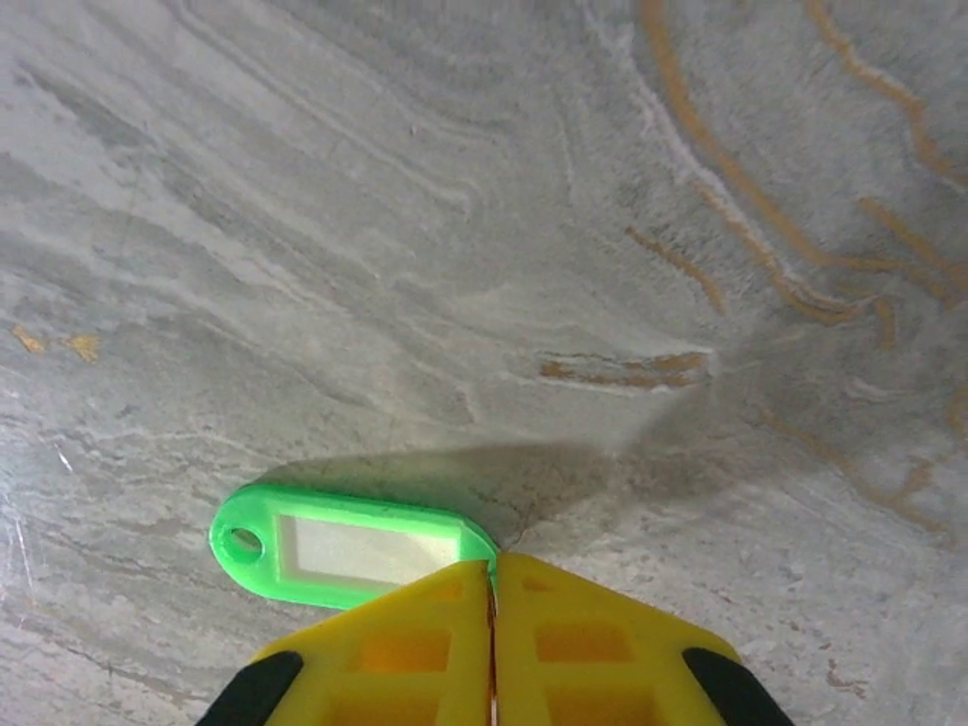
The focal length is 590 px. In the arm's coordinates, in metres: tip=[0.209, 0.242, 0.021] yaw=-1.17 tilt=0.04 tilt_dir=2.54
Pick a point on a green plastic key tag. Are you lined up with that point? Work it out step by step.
Green plastic key tag: at (297, 545)
Where the gripper would land: (493, 548)
Gap right in the image: about -0.033 m
Gap up in the image: about 0.002 m
Image right, in the arm's axes = (cos(yaw), sin(yaw)) = (cos(-1.17), sin(-1.17)) = (0.390, -0.921)
Image up, in the arm's axes = (-sin(yaw), cos(yaw)) = (0.921, 0.390)
Move = gap right * image right + gap up * image up = -0.033 * (0.390, -0.921) + 0.002 * (0.921, 0.390) = (-0.011, 0.031) m
Target = tip + move = (0.209, 0.242) + (-0.011, 0.031) = (0.198, 0.273) m
Length of the move = sqrt((-0.011)^2 + 0.031^2) = 0.033 m
Lined up (within 0.02 m)? 0.033 >= 0.02, so no
